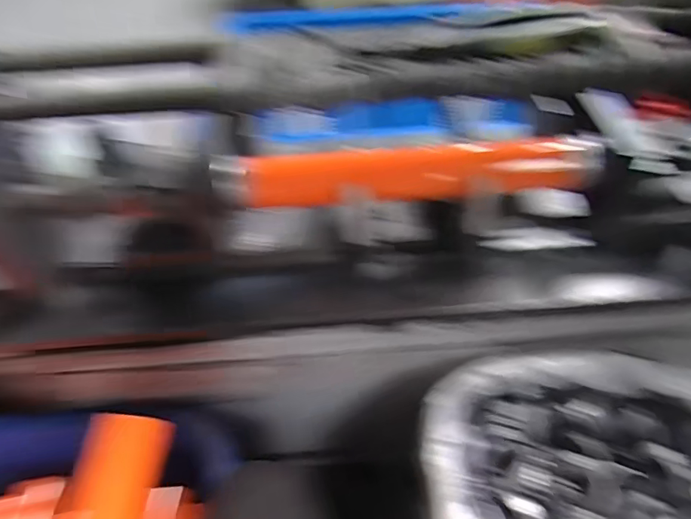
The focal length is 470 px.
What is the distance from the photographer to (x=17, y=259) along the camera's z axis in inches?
20.24

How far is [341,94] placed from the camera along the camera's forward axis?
0.375 m

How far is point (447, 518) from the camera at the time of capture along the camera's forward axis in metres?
0.454

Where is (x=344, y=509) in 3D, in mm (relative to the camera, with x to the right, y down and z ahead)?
(0, 435, 813)

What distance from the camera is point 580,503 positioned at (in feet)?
1.773

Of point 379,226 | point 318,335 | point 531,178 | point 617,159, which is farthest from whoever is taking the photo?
point 318,335

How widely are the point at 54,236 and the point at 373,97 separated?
1.273 feet

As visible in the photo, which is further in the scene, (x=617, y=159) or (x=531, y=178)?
(x=531, y=178)

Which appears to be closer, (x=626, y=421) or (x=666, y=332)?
(x=626, y=421)

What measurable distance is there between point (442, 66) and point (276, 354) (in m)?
0.424

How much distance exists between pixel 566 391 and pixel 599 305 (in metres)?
0.128

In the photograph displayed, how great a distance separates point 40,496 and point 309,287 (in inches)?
17.81

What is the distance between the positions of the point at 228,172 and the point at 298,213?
0.125 meters

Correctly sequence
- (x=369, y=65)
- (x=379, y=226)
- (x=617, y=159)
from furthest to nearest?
(x=379, y=226), (x=617, y=159), (x=369, y=65)

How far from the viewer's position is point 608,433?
0.557 metres

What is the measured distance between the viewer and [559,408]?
57.2cm

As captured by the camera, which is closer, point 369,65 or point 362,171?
point 369,65

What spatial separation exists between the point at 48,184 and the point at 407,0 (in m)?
1.991

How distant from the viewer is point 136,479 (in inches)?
18.58

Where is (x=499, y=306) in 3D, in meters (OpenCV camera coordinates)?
(0.183, 0.055, 0.543)

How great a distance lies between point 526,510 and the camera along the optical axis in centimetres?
50.0

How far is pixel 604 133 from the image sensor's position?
46.4cm

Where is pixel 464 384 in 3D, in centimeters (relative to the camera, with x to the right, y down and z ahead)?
(13.6, 14.3, 52.7)
